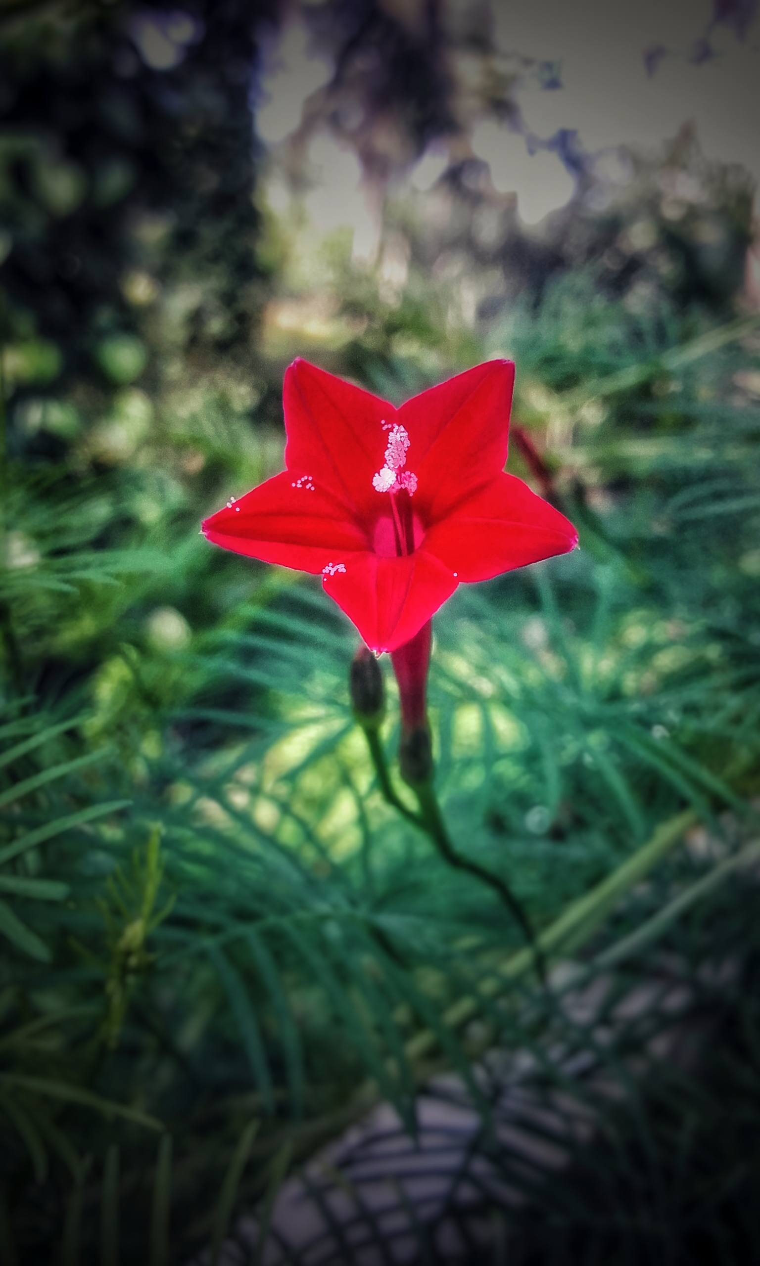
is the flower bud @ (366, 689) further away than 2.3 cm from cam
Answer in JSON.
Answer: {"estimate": true}
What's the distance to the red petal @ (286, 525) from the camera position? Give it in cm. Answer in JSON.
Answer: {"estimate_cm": 4.6}
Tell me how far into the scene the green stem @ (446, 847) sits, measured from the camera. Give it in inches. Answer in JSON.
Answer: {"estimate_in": 2.3}
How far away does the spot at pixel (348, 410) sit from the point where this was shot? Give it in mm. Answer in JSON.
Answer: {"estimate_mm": 49}
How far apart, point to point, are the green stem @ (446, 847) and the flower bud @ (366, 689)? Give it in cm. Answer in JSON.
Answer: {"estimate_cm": 1.3}
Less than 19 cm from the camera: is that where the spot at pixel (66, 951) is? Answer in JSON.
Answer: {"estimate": true}
